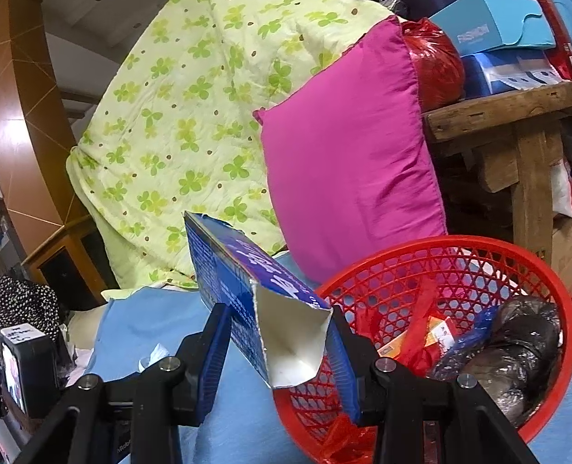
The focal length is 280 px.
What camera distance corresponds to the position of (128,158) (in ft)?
3.486

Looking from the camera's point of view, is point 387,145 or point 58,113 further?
point 58,113

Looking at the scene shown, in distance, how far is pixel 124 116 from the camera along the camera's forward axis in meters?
1.036

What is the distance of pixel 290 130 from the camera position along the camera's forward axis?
42.7 cm

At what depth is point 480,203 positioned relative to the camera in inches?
23.89

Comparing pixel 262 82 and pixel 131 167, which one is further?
pixel 131 167

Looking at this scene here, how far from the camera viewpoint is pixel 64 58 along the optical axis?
1782mm

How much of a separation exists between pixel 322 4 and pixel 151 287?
0.988 metres

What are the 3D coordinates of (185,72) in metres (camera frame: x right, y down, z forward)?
(-0.411, -0.672, 0.991)

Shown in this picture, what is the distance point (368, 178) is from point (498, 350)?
23.9 cm

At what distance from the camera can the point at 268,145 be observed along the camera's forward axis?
50.9 cm

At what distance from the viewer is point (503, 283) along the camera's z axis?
206mm

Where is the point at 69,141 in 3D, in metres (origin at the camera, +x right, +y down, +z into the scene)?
(-1.144, -0.491, 1.117)

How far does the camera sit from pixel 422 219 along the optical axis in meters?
0.309

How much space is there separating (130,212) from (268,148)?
82.4 centimetres

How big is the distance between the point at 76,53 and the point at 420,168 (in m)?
3.315

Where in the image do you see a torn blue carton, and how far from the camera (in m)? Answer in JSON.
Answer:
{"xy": [255, 293], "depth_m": 0.096}

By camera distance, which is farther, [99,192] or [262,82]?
[99,192]

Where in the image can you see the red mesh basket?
[430,261]

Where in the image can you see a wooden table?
(522, 110)
